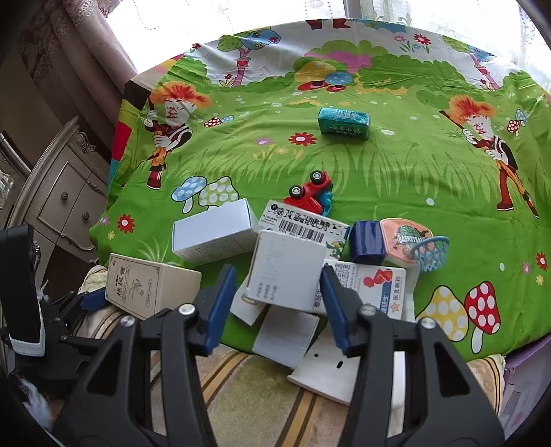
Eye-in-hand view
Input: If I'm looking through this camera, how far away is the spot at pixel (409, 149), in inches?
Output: Roughly 9.2 in
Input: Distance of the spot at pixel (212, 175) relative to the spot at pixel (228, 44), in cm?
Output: Roughly 40.7 cm
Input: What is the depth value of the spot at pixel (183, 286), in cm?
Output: Roughly 15.3 cm
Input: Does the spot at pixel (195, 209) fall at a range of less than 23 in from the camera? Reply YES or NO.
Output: YES
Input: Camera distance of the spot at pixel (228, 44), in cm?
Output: Roughly 40.8 cm
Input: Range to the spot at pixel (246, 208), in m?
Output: Roughly 0.191 m
